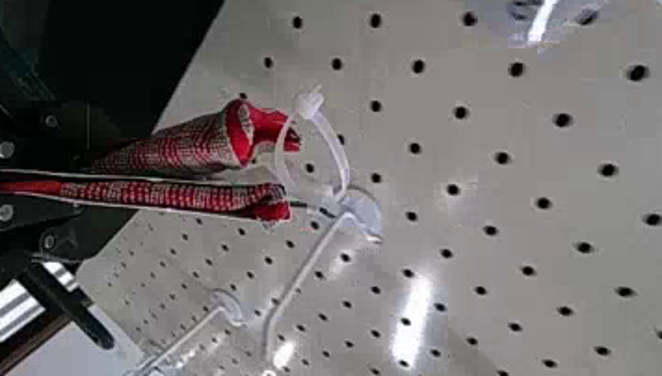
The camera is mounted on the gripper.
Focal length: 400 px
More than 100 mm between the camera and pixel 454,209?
yes

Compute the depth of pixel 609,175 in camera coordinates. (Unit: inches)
7

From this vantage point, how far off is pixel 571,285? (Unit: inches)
8

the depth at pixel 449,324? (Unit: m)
0.26

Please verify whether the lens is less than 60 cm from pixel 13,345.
no

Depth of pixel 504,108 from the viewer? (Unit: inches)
7

